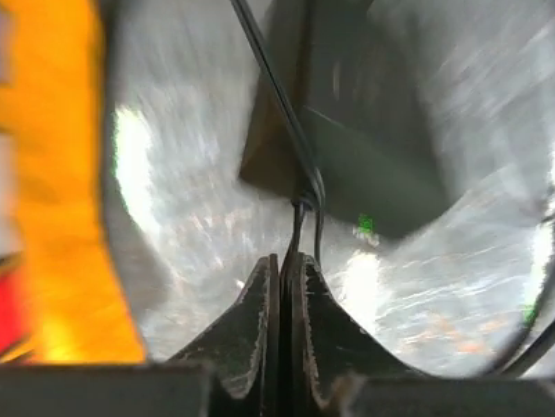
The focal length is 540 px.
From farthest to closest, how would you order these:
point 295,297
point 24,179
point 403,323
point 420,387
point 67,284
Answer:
point 403,323
point 67,284
point 24,179
point 295,297
point 420,387

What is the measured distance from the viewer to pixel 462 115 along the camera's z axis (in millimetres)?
270

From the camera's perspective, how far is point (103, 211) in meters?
0.266

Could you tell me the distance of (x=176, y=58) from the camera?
252 millimetres

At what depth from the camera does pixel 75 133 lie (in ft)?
0.707

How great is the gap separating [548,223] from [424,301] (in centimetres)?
7.9

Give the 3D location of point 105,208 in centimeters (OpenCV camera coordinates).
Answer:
(-8.3, 0.0, 26.6)

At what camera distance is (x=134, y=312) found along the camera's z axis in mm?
280

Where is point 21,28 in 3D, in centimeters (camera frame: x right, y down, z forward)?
(-8.5, -5.9, 18.0)

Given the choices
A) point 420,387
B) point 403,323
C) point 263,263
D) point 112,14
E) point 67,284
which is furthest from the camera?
point 403,323

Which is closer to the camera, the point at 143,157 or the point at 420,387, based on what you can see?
the point at 420,387

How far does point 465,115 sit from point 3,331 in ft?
0.733

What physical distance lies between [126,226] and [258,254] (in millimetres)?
66

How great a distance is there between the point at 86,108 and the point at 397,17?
0.148m

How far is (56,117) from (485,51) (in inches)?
7.85

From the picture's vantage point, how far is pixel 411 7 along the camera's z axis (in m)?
0.255

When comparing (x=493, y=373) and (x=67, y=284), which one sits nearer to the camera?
(x=67, y=284)

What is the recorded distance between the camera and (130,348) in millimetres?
236

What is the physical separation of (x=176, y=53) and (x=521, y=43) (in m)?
0.169

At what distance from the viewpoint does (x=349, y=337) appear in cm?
9.0

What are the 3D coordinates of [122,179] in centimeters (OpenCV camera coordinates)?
(-7.4, -1.4, 26.3)

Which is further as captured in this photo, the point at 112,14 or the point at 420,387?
the point at 112,14

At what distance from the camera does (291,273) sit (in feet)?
0.421
